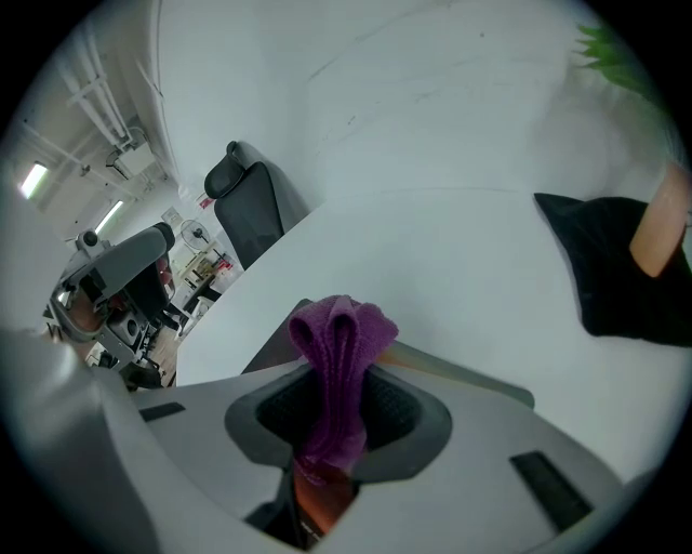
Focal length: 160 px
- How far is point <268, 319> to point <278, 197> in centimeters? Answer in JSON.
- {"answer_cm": 64.4}
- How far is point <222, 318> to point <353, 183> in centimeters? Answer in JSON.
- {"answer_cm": 43.8}
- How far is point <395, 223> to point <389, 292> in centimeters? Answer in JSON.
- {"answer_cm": 13.7}
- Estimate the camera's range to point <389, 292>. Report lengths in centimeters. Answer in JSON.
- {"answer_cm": 16.3}
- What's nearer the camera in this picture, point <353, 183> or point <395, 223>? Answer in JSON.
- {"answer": "point <395, 223>"}
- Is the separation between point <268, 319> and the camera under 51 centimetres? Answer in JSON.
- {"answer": true}
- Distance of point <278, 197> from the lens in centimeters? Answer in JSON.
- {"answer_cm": 65.8}
